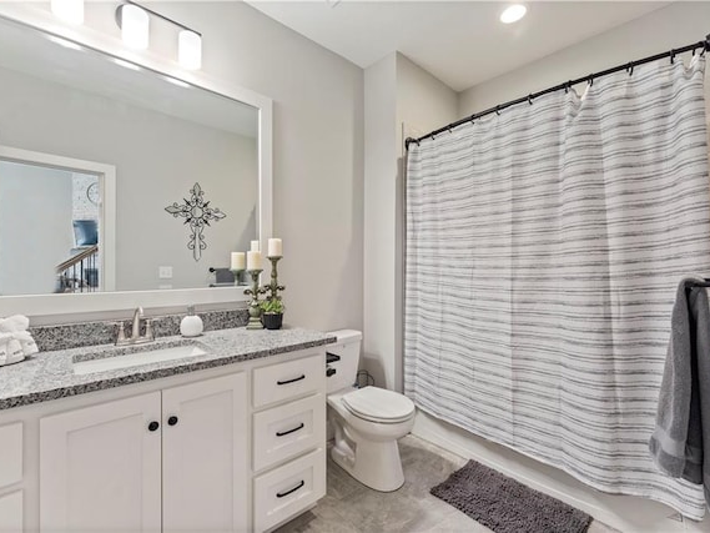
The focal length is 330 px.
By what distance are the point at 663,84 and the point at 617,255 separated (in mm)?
683

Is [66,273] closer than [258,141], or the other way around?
[66,273]

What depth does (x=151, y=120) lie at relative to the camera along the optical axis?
152 cm

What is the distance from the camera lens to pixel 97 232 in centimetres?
137

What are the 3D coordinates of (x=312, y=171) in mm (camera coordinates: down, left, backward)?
(-608, 277, -2130)

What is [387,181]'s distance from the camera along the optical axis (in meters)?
2.35

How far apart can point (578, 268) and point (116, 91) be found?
220 cm

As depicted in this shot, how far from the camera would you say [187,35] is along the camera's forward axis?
1.56 m

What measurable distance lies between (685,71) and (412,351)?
72.6 inches

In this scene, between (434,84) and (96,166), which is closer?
(96,166)

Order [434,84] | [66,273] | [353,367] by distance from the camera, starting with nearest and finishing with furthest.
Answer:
[66,273]
[353,367]
[434,84]

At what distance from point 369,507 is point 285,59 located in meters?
2.52

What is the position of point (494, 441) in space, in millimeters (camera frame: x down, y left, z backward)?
(963, -765, -1865)

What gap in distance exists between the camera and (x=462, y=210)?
203 centimetres

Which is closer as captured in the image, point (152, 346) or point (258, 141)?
point (152, 346)

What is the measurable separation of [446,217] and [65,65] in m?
1.98

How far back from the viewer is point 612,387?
4.74 ft

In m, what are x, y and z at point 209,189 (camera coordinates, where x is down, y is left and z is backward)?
(-0.40, 0.76, -1.69)

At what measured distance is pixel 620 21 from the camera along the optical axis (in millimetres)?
2030

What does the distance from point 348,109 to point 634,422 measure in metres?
2.31

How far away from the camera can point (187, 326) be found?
1.50 m

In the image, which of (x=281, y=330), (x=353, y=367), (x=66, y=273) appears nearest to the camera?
(x=66, y=273)

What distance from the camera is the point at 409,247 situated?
2293 millimetres
